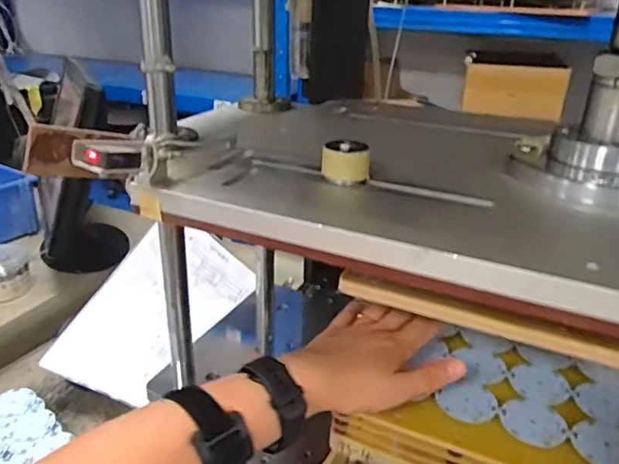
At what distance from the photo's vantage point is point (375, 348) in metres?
0.42

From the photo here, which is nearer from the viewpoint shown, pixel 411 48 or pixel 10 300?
pixel 10 300

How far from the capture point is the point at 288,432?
14.76 inches

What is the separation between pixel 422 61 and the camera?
2.10 m

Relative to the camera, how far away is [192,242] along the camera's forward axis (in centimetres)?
82.3

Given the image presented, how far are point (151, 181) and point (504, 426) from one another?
1.048 feet

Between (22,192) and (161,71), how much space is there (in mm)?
757

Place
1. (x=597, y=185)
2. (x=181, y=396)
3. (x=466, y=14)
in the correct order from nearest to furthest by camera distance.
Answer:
(x=181, y=396), (x=597, y=185), (x=466, y=14)

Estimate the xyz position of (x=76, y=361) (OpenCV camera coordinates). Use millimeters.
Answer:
(-278, 155, 645)

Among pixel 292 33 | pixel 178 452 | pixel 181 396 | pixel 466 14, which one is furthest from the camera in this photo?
pixel 466 14

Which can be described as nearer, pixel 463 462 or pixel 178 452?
pixel 178 452

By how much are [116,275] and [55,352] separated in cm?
13.4

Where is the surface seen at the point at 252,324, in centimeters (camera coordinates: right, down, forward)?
(-7.8, 12.5, 74.4)

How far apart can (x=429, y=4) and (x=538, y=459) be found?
1.55 m

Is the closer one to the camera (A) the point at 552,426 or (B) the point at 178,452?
(B) the point at 178,452

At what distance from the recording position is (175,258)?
0.53 meters

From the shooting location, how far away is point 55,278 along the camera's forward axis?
95.5cm

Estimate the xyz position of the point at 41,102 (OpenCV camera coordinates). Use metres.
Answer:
(-0.717, -0.348, 1.444)

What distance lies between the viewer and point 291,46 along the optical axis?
77.7 centimetres

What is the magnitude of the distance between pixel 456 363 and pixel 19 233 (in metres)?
0.97

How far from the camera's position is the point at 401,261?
317 millimetres

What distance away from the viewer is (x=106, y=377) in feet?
2.13
